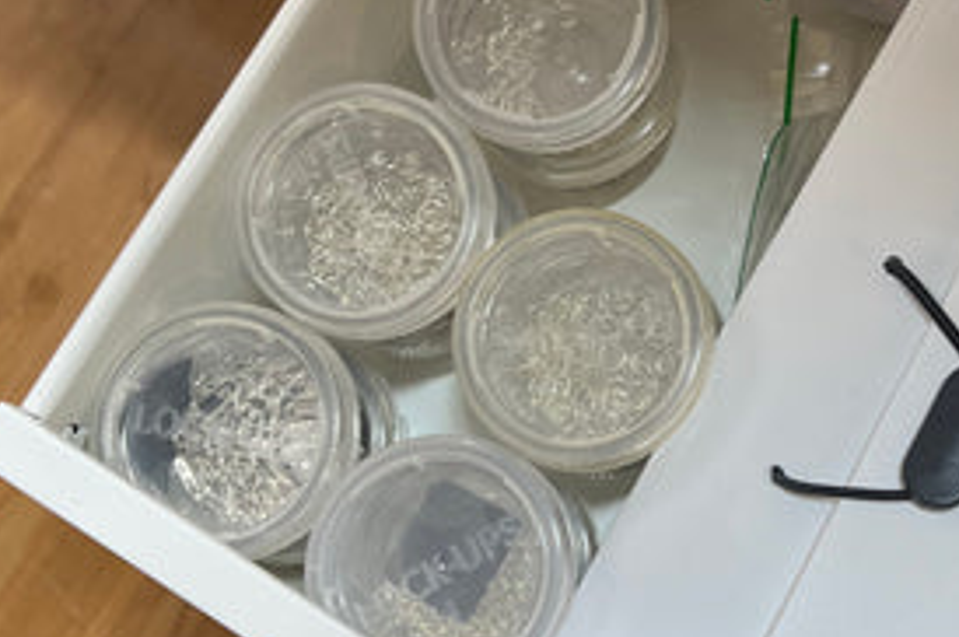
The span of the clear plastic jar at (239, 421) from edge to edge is 9.7 centimeters.
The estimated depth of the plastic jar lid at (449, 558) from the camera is 89.0 centimeters.
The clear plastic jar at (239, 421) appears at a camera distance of 89.6 centimeters.
